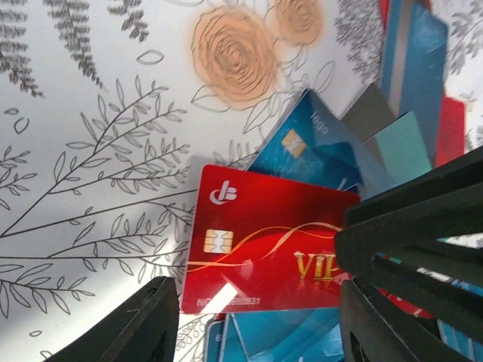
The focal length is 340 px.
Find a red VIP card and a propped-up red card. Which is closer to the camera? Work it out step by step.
Red VIP card: at (263, 267), depth ≈ 13.8 cm
Propped-up red card: at (451, 117), depth ≈ 22.1 cm
Depths: 13.8 < 22.1
Closer to the camera: red VIP card
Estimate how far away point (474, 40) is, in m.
0.243
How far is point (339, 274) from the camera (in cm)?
16.0
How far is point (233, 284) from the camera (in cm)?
13.1
